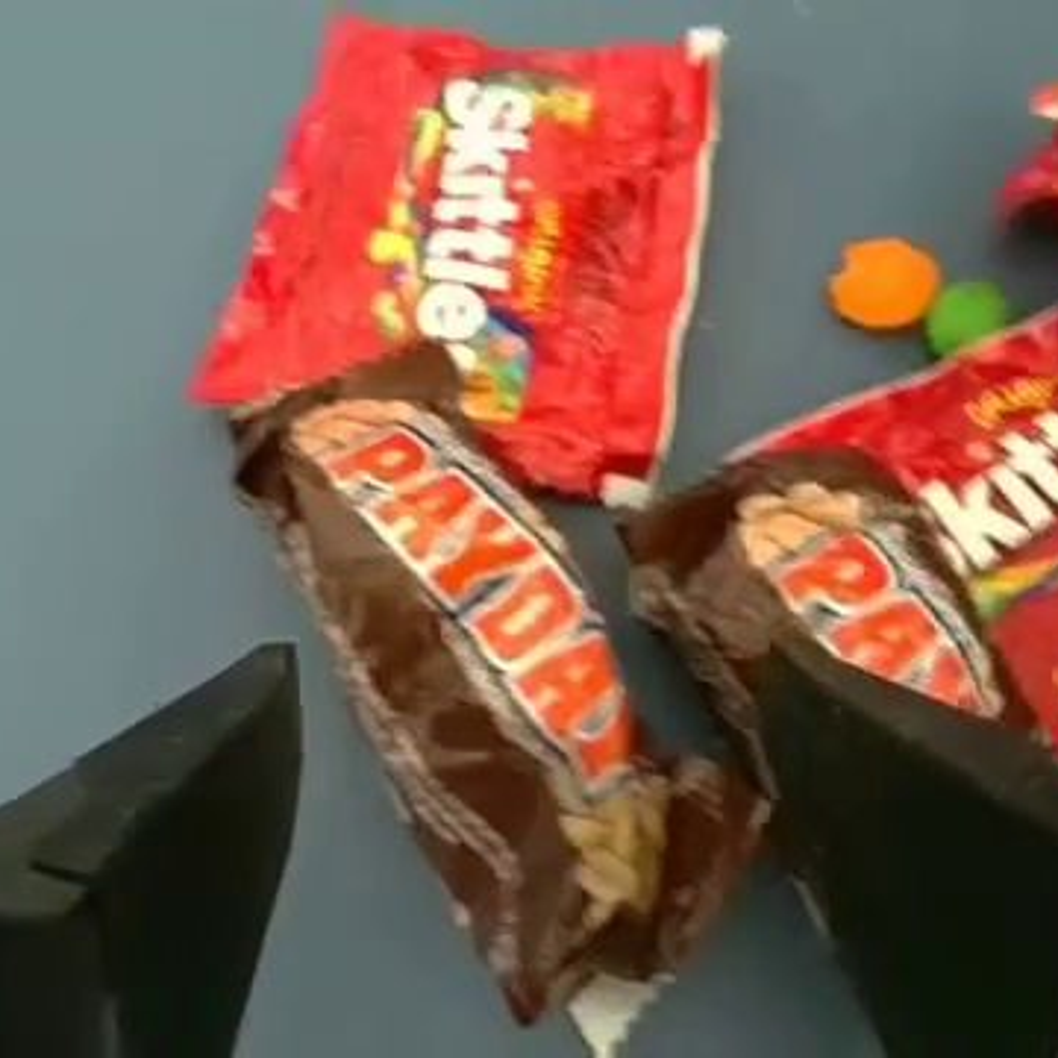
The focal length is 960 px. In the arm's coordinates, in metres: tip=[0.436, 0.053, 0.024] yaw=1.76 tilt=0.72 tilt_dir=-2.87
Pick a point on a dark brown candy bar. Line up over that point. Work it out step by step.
Dark brown candy bar: at (498, 697)
Going straight down, the gripper lands at: (536, 704)
Gap right in the picture ≈ -0.004 m
Gap up in the picture ≈ 0.000 m
Picture right, in the arm's axes = (cos(yaw), sin(yaw)) = (cos(1.76), sin(1.76)) = (-0.188, 0.982)
Picture up, in the arm's axes = (-sin(yaw), cos(yaw)) = (-0.982, -0.188)
Move = gap right × picture right + gap up × picture up = -0.004 × (-0.188, 0.982) + 0.000 × (-0.982, -0.188) = (0.001, -0.004) m
New position = tip + move = (0.436, 0.053) + (0.001, -0.004) = (0.437, 0.049) m
Distance to move = √(0.001² + (-0.004)²) = 0.004 m
Already lined up (within 0.02 m)? 0.004 < 0.02, so yes
